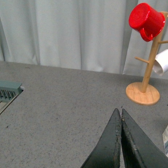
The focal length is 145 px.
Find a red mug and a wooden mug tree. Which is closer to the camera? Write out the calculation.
Red mug: at (147, 19), depth ≈ 34.9 cm
Wooden mug tree: at (145, 85), depth ≈ 53.5 cm
Depths: 34.9 < 53.5
Answer: red mug
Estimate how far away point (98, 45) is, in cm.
62.7
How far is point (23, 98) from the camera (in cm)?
50.6
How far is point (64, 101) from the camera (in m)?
0.51
